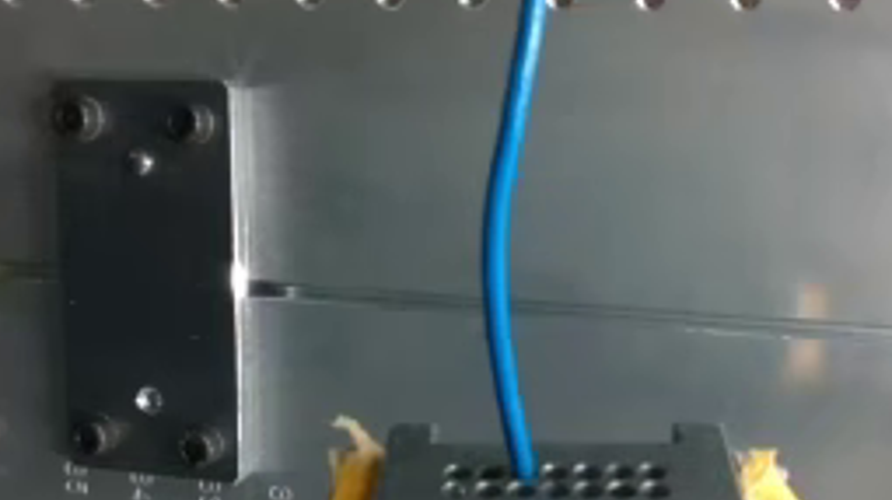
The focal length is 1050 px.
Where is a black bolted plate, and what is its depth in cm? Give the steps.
Pixel: (152, 274)
Edge pixels: (141, 83), (150, 471)
Span in pixels = sqrt((150 - 141)**2 + (471 - 83)**2) = 388 px
Physical span ~ 9.8 cm
Depth = focal length * physical span / span in pixels = 1050 * 9.8 / 388 = 26.5 cm
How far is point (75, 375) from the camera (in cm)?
27.6
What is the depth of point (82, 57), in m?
0.262
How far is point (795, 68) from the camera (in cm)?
22.2
